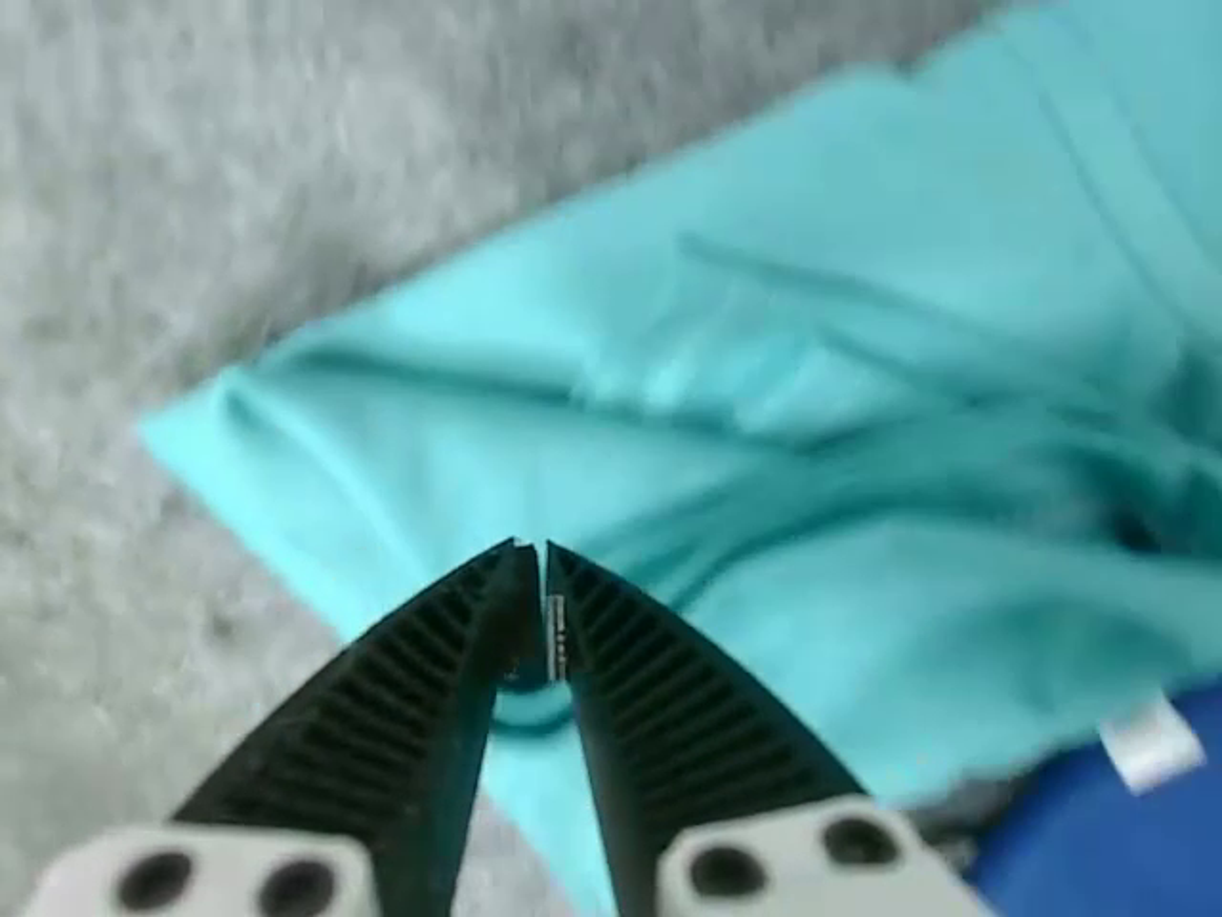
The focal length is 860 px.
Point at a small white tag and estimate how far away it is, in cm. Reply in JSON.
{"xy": [1152, 746], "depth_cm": 17.8}
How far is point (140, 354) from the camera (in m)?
0.159
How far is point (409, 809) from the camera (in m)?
0.083
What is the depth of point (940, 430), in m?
0.148
